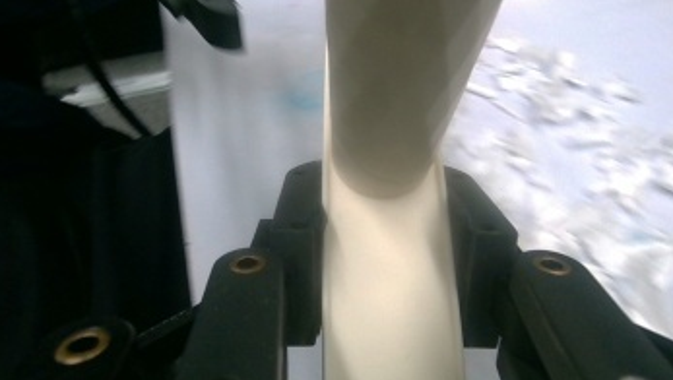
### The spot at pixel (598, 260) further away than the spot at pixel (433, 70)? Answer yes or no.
yes

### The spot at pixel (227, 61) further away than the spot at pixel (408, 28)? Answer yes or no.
yes

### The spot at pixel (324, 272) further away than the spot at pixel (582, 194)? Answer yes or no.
no

